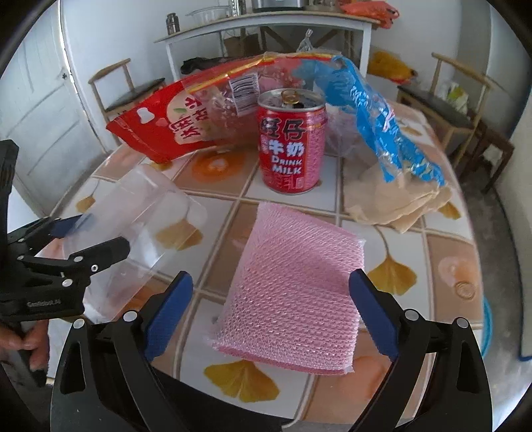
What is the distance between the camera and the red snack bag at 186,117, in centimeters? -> 19.3cm
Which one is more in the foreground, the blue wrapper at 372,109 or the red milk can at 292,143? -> the blue wrapper
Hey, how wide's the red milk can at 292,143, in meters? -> 0.061m
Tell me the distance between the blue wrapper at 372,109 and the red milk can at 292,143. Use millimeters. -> 74mm
